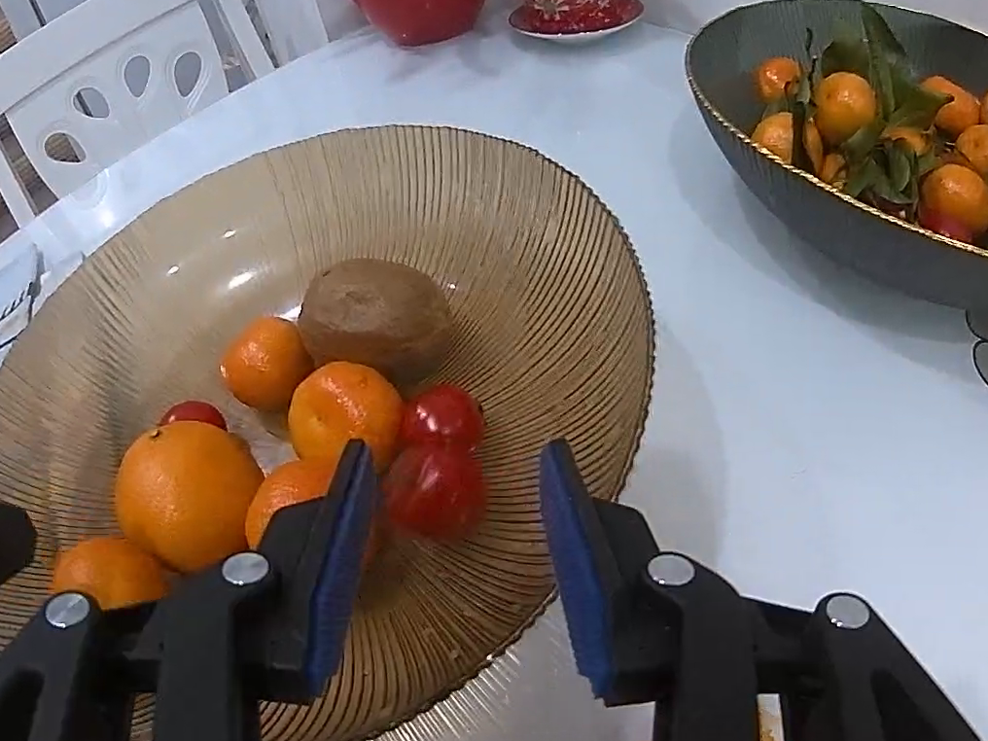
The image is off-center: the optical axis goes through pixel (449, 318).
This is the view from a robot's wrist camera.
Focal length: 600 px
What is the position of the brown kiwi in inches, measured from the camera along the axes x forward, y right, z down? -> (8.9, -1.1, 0.1)
